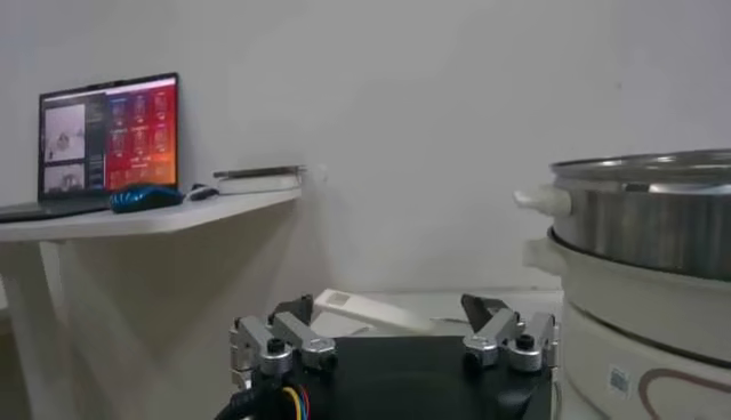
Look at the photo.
Operator: What is the direct line distance between the spot at [67, 358] and the spot at [38, 33] in millimetres? Leave out the unit.
Robot: 854
Operator: What's the distance to the spot at [591, 264] from the camera position in millimetres? Leave out the unit.
Robot: 310
Operator: Please report the distance between the lens and the spot at [363, 103]. Use millimetres. Leave out the unit.
Robot: 700
Operator: Compute the depth of the spot at [688, 233] in camera coordinates. Use millimetres. Leave out the unit.
Robot: 244
Operator: If I'm looking through this camera, how far away is the spot at [67, 358] in millimetres? Leave out the unit.
Robot: 1041
Operator: distance from camera to the spot at [38, 33] in millimetres? Leave out the unit.
Robot: 899
